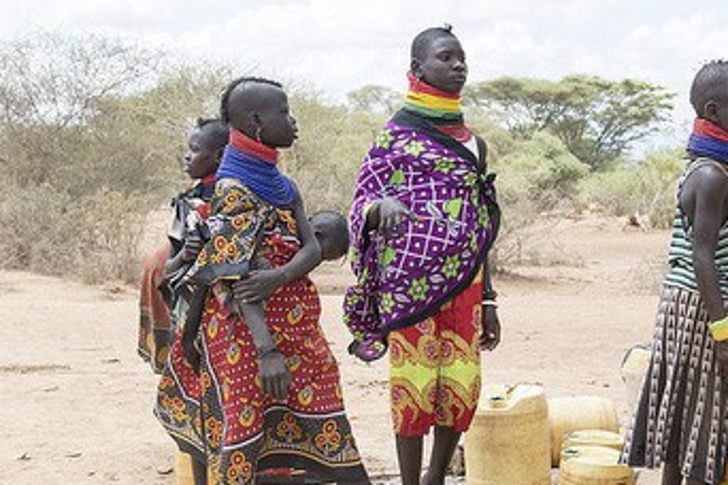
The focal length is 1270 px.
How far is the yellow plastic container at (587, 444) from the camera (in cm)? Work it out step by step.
Edges: (561, 446), (623, 439)
Actual size ≈ 24.6 cm
Size in the image = √((623 - 561)² + (446 - 439)²) = 62 px
Distance = focal length × actual size / size in the image = 1270 × 24.6 / 62 = 503.9 cm
